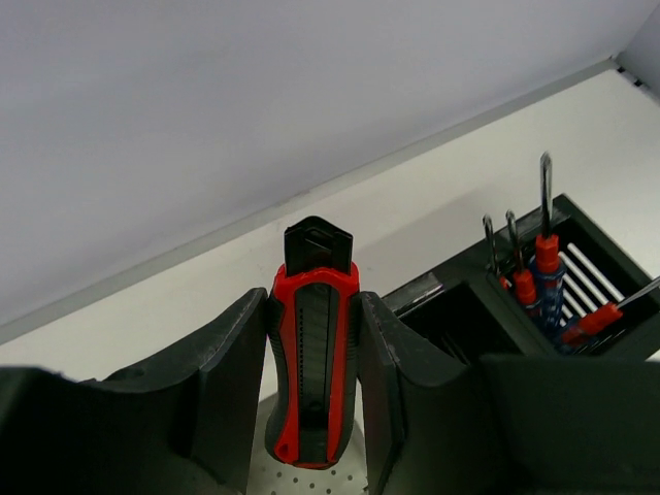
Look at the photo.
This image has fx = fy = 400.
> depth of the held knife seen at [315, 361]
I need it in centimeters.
The depth is 15.4 cm.
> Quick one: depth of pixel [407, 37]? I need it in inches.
It's 13.0 in away.
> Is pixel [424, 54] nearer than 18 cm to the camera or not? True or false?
false
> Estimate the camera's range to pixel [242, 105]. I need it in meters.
Roughly 0.303 m from the viewpoint.
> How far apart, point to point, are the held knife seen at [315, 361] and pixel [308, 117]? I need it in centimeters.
Looks like 25.3 cm.
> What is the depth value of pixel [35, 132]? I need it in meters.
0.240 m or so.
